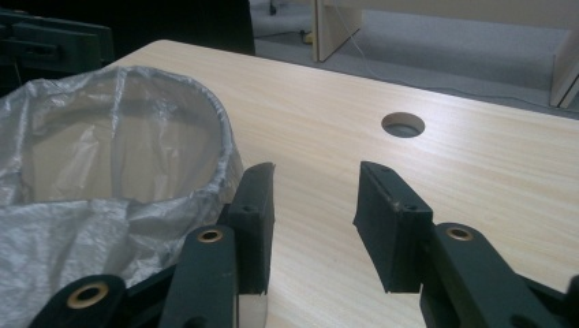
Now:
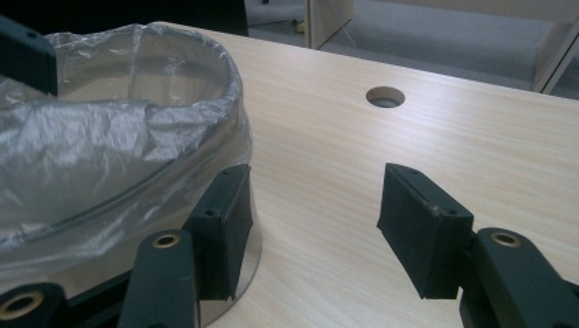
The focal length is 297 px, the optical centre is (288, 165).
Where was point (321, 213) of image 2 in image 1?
[335, 268]
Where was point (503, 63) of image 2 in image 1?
[518, 72]
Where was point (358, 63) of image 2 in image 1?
[371, 85]
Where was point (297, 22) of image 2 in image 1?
[304, 33]
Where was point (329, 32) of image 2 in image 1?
[338, 42]
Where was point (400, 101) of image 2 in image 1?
[421, 130]
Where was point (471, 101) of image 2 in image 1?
[500, 130]
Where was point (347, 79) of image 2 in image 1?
[360, 104]
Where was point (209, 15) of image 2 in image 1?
[216, 29]
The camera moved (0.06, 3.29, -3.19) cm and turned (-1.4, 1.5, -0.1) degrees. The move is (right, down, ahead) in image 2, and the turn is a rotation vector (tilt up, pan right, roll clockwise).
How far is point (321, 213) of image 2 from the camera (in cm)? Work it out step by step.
Same point in image 1: (335, 268)
Lens distortion: small
With the camera's turn undone = (335, 268) rotated by (1.4, -1.5, 0.1) degrees = (327, 260)
Shift in y = 260 − 213 = 47 px
Pixels from centre = 260 − 165 = 95 px
Depth = (focal length × move down − pixels from centre × move ahead) / shift = (297 × 3.29 − 95 × (-3.19)) / 47 = (977.13 − (-303.05)) / 47 = 1280.18 / 47 = 27.2 cm
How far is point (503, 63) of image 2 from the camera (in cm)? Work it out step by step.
Same point in image 1: (518, 72)
Lens distortion: small
With the camera's turn undone = (518, 72) rotated by (1.4, -1.5, 0.1) degrees = (508, 66)
Shift in x = 508 − 503 = 5 px, too small to triangulate
Depth ≈ 159.0 cm
